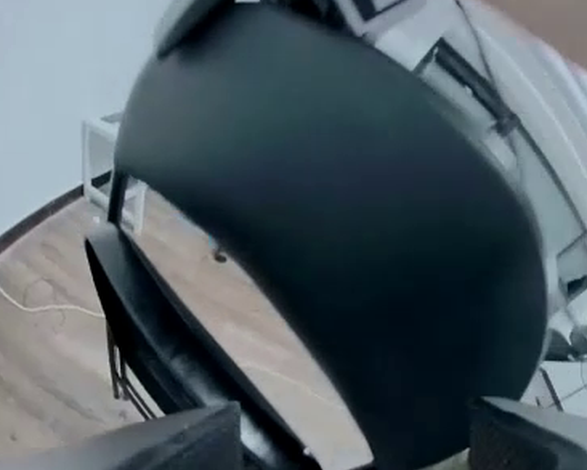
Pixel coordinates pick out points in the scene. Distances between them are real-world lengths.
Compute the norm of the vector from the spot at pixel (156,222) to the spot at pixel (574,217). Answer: roughly 3.93 metres
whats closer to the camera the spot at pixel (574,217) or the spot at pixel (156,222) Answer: the spot at pixel (156,222)
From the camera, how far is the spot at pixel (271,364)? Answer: roughly 0.98 metres
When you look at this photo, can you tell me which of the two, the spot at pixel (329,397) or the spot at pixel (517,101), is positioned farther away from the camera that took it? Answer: the spot at pixel (517,101)
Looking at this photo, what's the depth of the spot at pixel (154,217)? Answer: roughly 1.35 metres
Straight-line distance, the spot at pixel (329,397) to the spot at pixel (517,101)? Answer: roughly 2.54 metres
